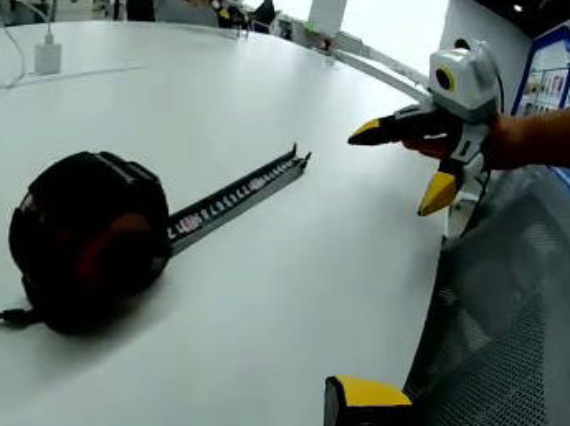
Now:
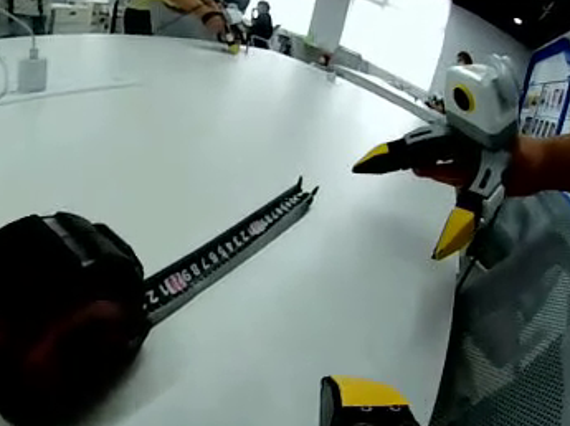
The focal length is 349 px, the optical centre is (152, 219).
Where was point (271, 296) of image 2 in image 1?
[271, 239]
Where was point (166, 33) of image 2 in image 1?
[168, 20]
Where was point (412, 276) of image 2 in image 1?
[404, 236]
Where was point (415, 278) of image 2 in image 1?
[407, 238]
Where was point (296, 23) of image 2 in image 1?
[296, 9]
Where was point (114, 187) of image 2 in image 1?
[132, 153]
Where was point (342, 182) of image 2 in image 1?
[338, 152]
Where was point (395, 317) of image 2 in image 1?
[383, 264]
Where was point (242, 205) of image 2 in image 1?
[244, 168]
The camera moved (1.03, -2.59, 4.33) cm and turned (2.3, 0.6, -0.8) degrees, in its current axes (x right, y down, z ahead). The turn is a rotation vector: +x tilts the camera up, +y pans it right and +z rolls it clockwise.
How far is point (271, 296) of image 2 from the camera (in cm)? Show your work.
Match in image 1: (271, 239)
Lens distortion: too large to triangulate
Depth ≈ 23.6 cm
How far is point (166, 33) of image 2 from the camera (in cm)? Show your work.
Match in image 1: (168, 20)
Lens distortion: too large to triangulate
Depth ≈ 142.8 cm
